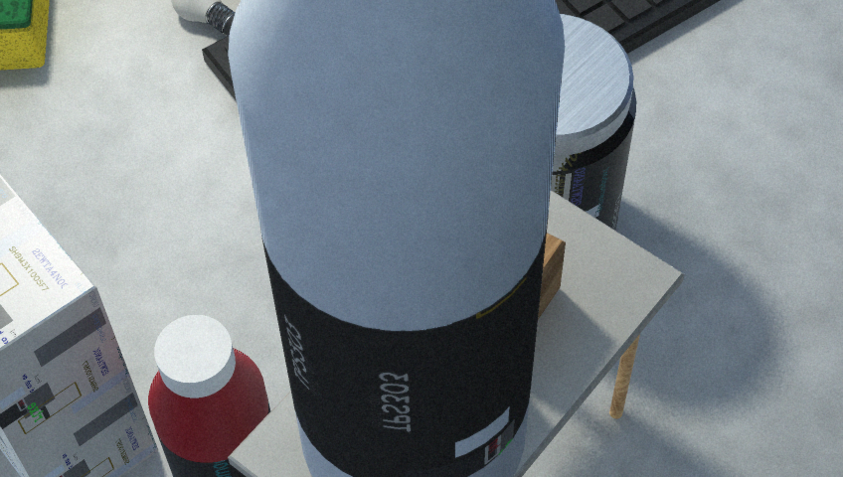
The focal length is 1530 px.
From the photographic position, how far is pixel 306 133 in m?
0.376

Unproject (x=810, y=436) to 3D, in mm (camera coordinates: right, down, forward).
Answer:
(182, 93, 715)

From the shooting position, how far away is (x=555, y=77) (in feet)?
1.280

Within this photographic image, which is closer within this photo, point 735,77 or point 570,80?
point 570,80

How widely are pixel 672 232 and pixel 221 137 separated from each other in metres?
0.242

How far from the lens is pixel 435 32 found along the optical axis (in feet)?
1.178

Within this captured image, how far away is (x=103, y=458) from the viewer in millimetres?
685

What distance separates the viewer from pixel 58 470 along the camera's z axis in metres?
0.664

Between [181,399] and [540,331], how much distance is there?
0.478 ft

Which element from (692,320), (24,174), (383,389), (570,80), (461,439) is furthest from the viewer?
(24,174)

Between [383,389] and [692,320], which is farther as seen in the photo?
[692,320]

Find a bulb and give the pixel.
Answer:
(206, 13)

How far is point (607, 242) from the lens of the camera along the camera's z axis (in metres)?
0.640

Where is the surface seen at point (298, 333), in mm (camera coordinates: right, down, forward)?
(-38, 29, 473)

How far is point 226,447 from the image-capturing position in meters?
0.618

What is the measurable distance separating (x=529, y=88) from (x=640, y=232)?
0.407 meters

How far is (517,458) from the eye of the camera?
576 millimetres

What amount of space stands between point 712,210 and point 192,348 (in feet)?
1.018
